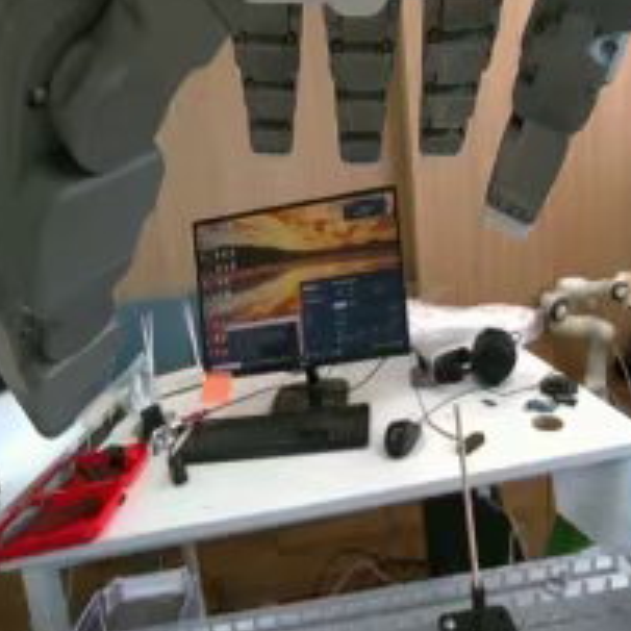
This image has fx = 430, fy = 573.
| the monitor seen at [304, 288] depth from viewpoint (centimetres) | 108.3 |
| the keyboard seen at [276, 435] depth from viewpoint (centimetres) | 95.1 |
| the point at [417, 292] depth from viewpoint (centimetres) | 254.9 |
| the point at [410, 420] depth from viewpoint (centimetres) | 86.3 |
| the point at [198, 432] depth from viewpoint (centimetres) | 101.9 |
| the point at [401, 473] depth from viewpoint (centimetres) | 77.2 |
